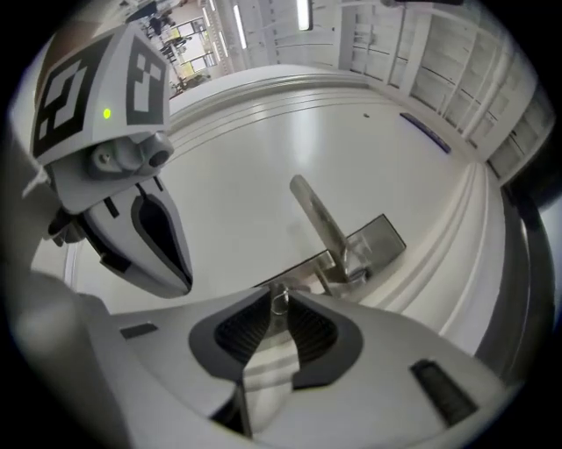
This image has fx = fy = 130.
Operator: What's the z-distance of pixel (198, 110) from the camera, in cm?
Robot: 42 cm.
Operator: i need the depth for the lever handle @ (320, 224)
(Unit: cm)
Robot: 13 cm.
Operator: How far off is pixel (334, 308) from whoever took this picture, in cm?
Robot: 7 cm.
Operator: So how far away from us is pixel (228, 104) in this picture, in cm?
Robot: 45 cm.
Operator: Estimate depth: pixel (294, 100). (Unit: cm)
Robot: 42 cm.
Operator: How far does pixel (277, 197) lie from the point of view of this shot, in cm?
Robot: 23 cm.
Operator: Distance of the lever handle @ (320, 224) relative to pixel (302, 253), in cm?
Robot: 7 cm.
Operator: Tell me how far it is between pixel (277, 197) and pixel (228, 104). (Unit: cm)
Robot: 58 cm.
